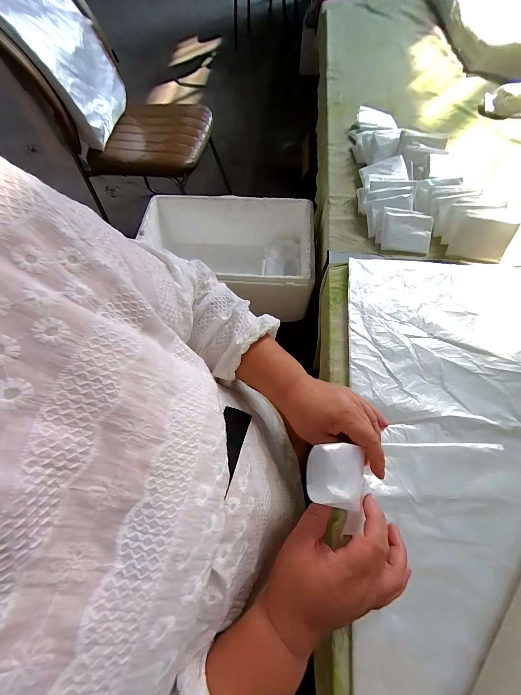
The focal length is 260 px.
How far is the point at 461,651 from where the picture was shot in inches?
10.01

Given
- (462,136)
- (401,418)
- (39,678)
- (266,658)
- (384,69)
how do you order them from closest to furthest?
(39,678) → (266,658) → (401,418) → (462,136) → (384,69)

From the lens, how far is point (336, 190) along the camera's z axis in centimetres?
57.1

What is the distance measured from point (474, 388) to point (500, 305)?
157 mm

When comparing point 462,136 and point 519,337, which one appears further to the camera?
point 462,136

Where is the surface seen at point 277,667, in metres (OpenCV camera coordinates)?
(0.014, 0.274, 0.221)

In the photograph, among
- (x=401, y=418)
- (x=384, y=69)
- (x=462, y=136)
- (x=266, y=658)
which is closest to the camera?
(x=266, y=658)

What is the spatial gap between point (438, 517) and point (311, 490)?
199 mm

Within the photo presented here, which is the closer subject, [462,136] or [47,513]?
[47,513]

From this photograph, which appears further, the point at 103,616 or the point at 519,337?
the point at 519,337

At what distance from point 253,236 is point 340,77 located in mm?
585

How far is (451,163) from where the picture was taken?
0.528 metres

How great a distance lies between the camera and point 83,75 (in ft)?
2.634

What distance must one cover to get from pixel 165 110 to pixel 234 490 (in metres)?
1.270

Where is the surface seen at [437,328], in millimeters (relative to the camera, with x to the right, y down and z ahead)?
(277, -30, 403)

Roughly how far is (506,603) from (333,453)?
246mm

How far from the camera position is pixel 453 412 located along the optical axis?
1.155 feet

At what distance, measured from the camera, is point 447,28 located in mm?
896

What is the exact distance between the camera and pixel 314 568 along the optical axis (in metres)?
0.237

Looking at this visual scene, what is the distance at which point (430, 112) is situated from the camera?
0.679 meters

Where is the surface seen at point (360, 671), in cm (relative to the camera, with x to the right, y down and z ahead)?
(9.9, 32.0, 25.5)

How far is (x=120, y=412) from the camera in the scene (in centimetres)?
16.9

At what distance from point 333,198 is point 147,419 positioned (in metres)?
0.576
